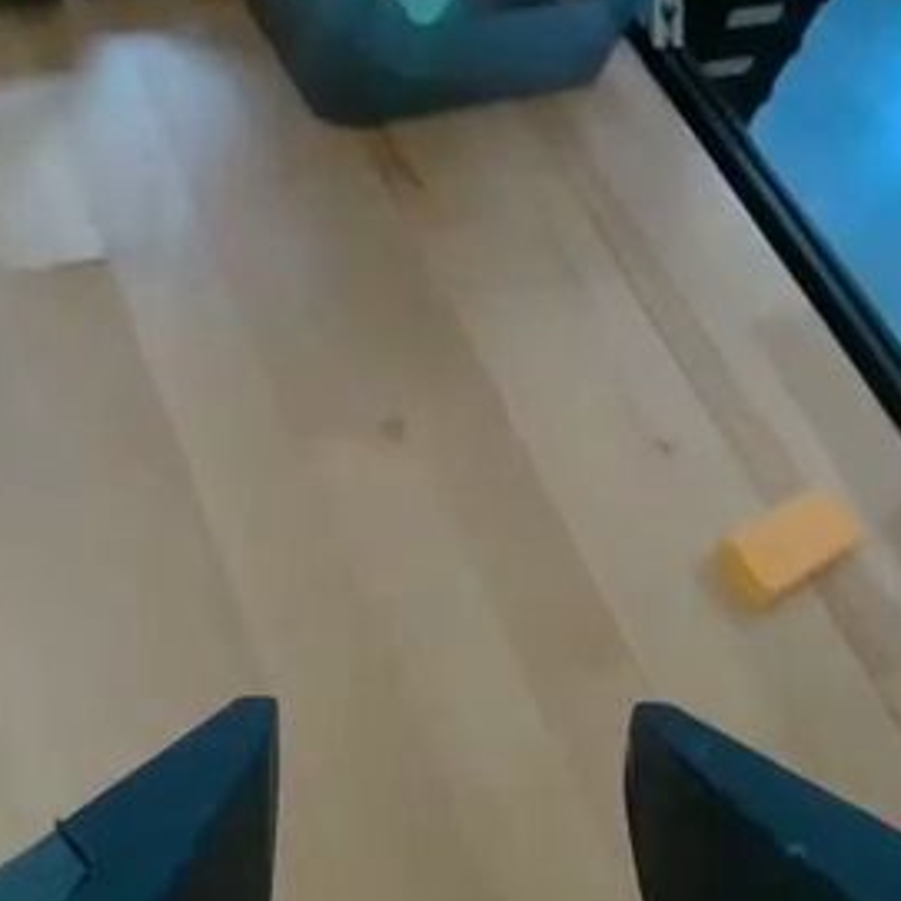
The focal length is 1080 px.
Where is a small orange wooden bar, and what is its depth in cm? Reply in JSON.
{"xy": [789, 550], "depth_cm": 45.0}
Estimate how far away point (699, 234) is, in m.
0.556
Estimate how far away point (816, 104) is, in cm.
193.6
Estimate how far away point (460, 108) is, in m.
0.568
